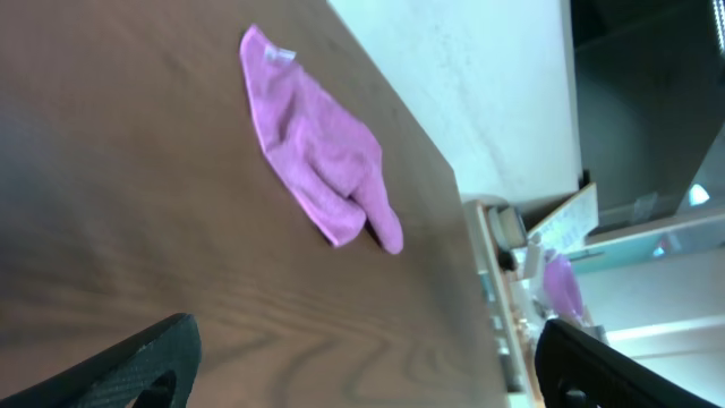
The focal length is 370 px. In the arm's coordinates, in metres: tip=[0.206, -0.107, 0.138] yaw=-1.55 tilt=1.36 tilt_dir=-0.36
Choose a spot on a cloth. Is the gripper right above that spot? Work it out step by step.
Cloth: pixel (321, 147)
Spot straight below the gripper: (50, 395)
Error right in the image ≈ 0.104 m
Error up in the image ≈ 0.228 m
Image right, in the arm's axes = (cos(yaw), sin(yaw)) = (cos(-1.55), sin(-1.55)) = (0.021, -1.000)
Image up, in the arm's axes = (-sin(yaw), cos(yaw)) = (1.000, 0.021)
Move = error right · image right + error up · image up = 0.104 · (0.021, -1.000) + 0.228 · (1.000, 0.021) = (0.230, -0.099) m
New position = tip + move = (0.206, -0.107) + (0.230, -0.099) = (0.436, -0.206) m
Length of the move = √(0.230² + (-0.099)²) = 0.250 m
Lined up (within 0.02 m)? 0.250 ≥ 0.02, so no
